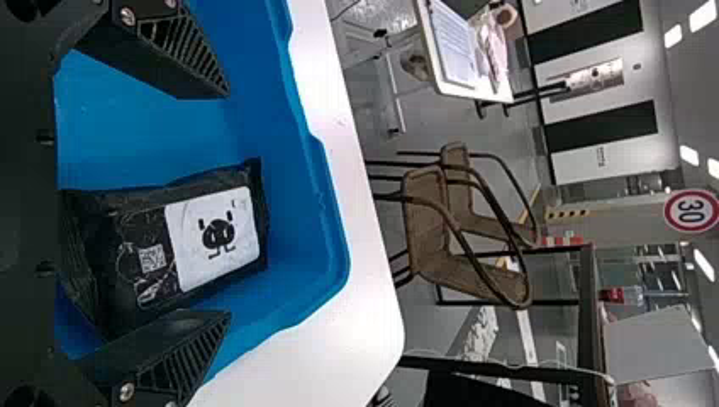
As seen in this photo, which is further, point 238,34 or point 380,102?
point 380,102

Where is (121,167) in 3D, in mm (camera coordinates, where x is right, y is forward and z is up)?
(-156, 235, 23)

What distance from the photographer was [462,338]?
2785mm

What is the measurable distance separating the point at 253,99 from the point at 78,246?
0.525ft

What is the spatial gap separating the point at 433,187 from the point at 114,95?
55.60 inches

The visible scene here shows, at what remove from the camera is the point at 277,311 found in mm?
239

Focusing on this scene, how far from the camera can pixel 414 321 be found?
222.6cm

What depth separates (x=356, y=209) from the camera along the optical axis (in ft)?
1.518

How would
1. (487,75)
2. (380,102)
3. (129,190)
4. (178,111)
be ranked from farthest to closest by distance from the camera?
(380,102) → (487,75) → (178,111) → (129,190)

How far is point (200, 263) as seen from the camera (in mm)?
232

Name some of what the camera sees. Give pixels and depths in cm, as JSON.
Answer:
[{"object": "white-labelled pouch", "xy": [126, 245], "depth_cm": 19.3}]

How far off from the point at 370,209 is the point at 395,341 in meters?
0.182

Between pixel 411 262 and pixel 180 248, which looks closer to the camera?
pixel 180 248

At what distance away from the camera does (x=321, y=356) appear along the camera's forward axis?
0.372m

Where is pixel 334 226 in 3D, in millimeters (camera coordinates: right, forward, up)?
(-23, 291, -19)

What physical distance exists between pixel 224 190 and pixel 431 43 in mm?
869

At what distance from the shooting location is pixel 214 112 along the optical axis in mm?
298

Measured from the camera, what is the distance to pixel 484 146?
4101mm
